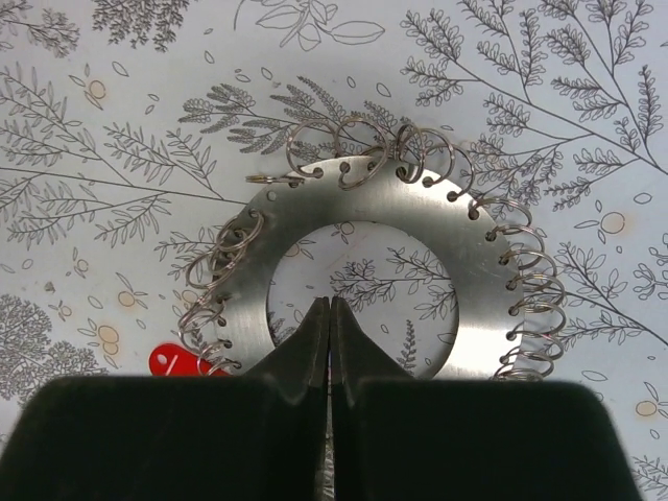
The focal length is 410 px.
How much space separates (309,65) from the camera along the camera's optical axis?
0.534ft

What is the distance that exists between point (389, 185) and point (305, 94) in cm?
5.0

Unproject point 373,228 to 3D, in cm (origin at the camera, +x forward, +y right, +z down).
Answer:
(17.7, 1.7, -1.2)

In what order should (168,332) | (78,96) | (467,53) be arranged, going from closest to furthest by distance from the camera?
(467,53)
(78,96)
(168,332)

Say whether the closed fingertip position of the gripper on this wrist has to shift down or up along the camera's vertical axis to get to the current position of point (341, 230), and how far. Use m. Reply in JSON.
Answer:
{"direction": "up", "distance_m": 0.030}

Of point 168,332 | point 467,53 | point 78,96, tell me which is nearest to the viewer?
point 467,53

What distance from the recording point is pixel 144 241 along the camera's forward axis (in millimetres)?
192

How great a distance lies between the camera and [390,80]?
161 millimetres

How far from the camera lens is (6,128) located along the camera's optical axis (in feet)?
0.61

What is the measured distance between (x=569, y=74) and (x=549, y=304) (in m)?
0.09

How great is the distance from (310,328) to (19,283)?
18.3 centimetres

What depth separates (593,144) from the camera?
15.8 centimetres

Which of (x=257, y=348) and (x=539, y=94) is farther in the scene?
(x=257, y=348)

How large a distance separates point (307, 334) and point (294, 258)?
3.26 inches

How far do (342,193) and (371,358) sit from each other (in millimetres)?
96

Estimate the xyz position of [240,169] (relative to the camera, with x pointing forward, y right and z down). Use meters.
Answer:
(0.177, -0.041, -0.037)

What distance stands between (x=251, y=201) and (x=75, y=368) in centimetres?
13.8

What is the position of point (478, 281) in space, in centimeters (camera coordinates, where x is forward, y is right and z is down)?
(17.7, 6.2, 1.1)

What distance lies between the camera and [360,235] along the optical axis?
0.18m

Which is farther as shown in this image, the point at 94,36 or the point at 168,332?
the point at 168,332

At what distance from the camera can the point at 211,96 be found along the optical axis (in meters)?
0.17

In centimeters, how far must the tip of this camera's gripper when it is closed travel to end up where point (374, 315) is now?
4.4

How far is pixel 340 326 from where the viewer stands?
0.11 meters

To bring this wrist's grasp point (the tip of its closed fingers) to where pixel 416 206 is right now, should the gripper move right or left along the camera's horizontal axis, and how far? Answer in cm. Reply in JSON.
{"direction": "right", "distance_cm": 3.5}

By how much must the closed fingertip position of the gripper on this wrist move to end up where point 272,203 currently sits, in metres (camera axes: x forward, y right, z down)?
(0.028, -0.025, -0.042)

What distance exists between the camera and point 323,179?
0.17 meters
